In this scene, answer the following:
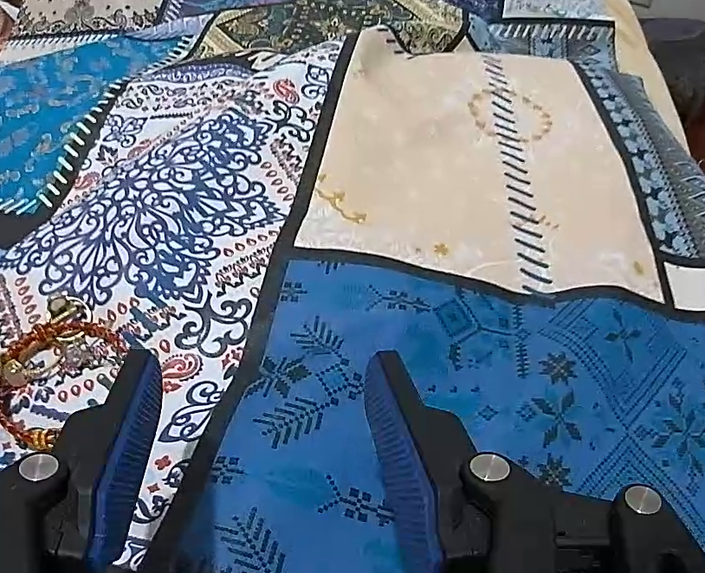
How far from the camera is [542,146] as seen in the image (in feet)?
0.932

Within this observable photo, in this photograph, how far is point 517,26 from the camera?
1.606 feet

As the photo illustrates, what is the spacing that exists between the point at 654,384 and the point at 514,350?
0.196ft

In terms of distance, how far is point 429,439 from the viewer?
0.092 meters

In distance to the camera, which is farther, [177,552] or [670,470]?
[670,470]

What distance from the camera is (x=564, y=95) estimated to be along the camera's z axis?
0.320 metres

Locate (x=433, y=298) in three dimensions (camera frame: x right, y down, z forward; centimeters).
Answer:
(3.0, 0.4, 19.4)

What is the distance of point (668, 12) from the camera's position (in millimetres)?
1356

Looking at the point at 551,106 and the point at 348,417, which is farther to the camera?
the point at 551,106

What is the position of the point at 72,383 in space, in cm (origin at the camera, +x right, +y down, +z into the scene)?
(-9.6, 3.6, 16.7)

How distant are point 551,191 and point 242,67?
0.720ft

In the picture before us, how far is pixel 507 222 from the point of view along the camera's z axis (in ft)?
0.793

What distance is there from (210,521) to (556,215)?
0.201m

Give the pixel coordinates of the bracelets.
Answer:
[43, 344]

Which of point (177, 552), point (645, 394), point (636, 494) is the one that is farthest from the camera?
point (645, 394)

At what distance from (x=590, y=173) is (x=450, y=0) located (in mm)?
331

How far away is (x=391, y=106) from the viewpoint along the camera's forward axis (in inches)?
11.32

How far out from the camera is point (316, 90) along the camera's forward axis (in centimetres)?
27.5
